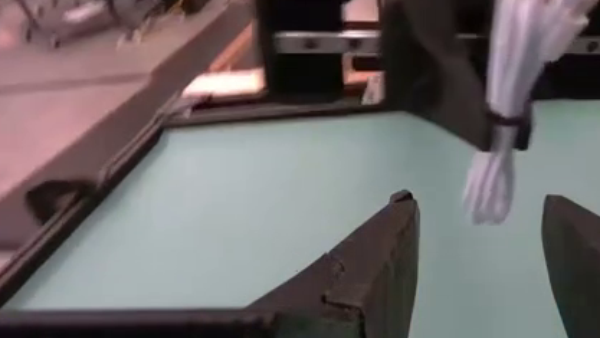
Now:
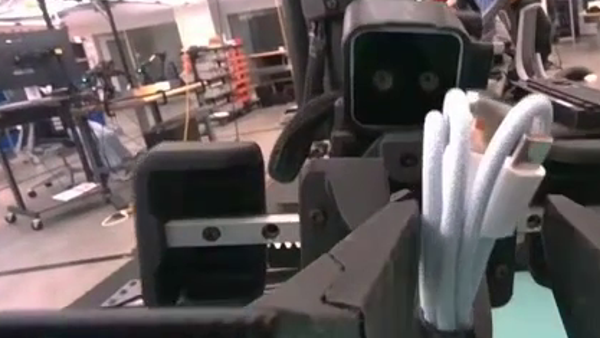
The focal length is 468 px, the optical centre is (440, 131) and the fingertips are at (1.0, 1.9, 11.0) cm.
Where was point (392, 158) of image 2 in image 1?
out of view
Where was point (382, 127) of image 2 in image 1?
out of view
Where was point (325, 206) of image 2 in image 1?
[402, 28]
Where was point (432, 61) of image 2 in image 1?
out of view
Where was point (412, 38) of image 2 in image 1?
out of view
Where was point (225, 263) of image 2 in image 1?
[316, 67]
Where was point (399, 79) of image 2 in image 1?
out of view
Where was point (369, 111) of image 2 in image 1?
out of view
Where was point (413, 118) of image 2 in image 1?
out of view
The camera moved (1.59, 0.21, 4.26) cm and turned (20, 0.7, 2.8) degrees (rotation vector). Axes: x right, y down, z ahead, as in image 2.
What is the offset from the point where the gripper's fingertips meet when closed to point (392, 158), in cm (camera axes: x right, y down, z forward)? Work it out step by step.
Match in image 1: out of view, so can't triangulate
Estimated depth ~ 17.7 cm
Right of the camera = (x - centre x) * depth / focal length = (392 - 440) * 17.7 / 468 = -1.8 cm
Down from the camera = (y - centre y) * depth / focal length = (158 - 131) * 17.7 / 468 = 1.0 cm
Offset = (right, down, depth) - fingertips = (-1.8, 1.0, 17.7) - (1.0, 1.9, 11.0) = (-2.8, -0.9, 6.7) cm
Would the fingertips close on that exact spot? no
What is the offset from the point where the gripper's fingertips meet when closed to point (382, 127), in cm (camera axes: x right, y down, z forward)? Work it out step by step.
Match in image 1: out of view, so can't triangulate
Estimated depth ~ 19.1 cm
Right of the camera = (x - centre x) * depth / focal length = (382 - 440) * 19.1 / 468 = -2.4 cm
Down from the camera = (y - centre y) * depth / focal length = (127 - 131) * 19.1 / 468 = -0.2 cm
Offset = (right, down, depth) - fingertips = (-2.4, -0.2, 19.1) - (1.0, 1.9, 11.0) = (-3.4, -2.1, 8.1) cm
Would the fingertips close on that exact spot? no
